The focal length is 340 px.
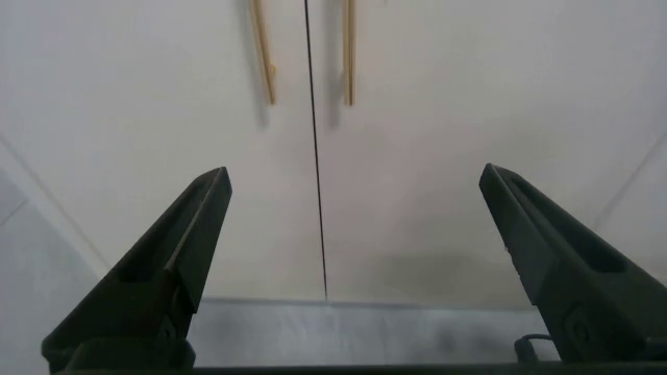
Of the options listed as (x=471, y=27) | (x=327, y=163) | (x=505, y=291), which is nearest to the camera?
(x=471, y=27)

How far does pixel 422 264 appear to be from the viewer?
1.907ft

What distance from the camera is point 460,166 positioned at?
425mm

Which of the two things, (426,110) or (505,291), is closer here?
(426,110)

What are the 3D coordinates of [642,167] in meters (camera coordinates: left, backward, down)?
(-0.393, -0.426, -0.028)

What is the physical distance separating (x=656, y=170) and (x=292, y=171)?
46.4cm

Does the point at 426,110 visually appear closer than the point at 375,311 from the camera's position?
Yes

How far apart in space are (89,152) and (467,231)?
52.5cm

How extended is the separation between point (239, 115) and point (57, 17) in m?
0.176

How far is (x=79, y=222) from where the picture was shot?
0.502 metres

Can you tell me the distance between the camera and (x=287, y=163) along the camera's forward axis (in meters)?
0.423

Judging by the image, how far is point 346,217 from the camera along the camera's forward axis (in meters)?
0.495

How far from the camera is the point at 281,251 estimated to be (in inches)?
21.95

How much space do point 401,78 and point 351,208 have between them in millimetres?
201

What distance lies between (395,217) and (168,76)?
1.102 feet

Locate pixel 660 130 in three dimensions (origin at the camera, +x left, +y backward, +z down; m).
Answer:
(-0.377, -0.387, -0.067)

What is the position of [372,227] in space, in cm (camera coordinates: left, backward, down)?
(-6.1, -51.2, 5.7)

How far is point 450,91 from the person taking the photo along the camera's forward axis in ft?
1.155

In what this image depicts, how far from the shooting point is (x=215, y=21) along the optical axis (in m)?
0.306

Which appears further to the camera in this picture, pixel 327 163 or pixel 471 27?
pixel 327 163

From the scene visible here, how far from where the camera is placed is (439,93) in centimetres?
35.4

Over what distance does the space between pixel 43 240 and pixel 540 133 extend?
2.372 ft

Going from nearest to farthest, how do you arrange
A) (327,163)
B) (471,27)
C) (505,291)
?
1. (471,27)
2. (327,163)
3. (505,291)
